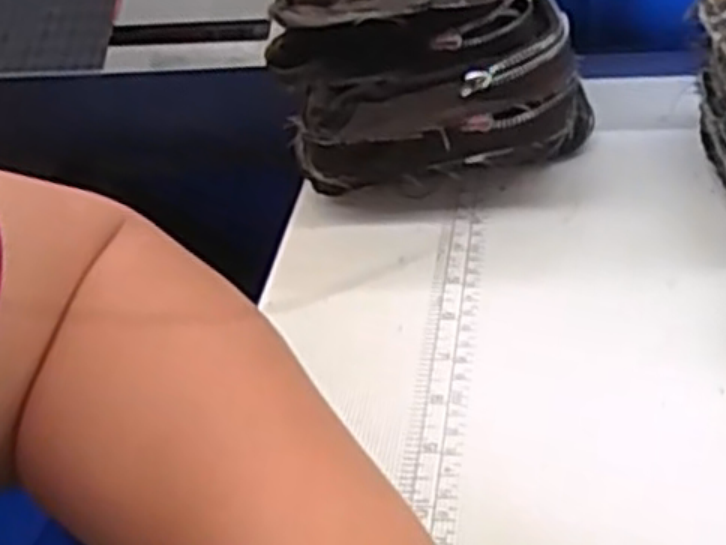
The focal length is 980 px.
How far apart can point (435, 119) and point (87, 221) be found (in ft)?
0.558

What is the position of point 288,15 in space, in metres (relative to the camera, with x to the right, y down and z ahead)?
(-0.036, -0.126, 0.484)

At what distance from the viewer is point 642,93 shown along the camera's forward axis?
560 millimetres

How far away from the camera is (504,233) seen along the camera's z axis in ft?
1.542

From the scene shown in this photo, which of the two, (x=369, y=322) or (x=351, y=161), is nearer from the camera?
(x=369, y=322)

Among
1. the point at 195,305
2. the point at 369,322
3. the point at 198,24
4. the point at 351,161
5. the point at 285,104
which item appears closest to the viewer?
the point at 195,305

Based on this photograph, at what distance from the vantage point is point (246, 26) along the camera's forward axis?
0.833 metres

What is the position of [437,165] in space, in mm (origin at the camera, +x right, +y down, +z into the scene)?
(37, -53, 482)

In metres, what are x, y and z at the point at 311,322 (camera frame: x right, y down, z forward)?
(-0.022, 0.022, 0.436)

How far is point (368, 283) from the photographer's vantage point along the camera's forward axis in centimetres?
45.3

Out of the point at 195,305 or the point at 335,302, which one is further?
the point at 335,302

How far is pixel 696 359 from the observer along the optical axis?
1.246 ft

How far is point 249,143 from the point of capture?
692 millimetres

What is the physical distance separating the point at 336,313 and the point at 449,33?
15.1cm

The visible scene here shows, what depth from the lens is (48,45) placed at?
34.62 inches

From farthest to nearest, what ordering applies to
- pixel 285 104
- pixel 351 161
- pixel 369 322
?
pixel 285 104 > pixel 351 161 > pixel 369 322

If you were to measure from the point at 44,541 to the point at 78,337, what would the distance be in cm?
56.9

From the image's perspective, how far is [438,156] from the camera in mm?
471

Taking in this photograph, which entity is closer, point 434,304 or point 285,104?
point 434,304

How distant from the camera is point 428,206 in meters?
0.503

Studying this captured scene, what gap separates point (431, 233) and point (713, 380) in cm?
15.9

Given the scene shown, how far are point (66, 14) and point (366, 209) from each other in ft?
1.645

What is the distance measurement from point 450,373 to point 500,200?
129 mm
